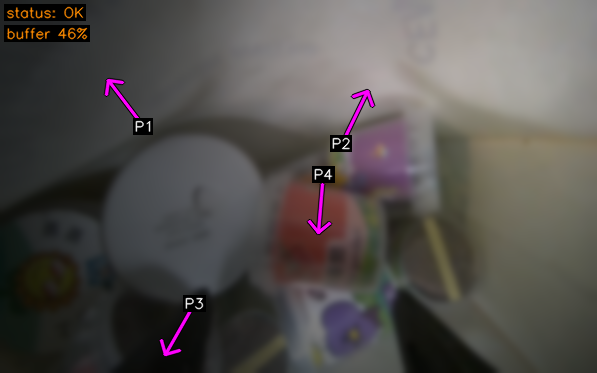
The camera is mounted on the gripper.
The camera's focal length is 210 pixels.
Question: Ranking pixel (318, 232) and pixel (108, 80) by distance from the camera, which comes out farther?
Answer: pixel (318, 232)

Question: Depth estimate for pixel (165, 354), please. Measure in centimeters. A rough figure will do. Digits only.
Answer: 7

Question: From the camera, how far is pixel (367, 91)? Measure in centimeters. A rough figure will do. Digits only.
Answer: 13

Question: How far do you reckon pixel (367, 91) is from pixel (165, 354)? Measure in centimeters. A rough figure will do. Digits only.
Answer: 15

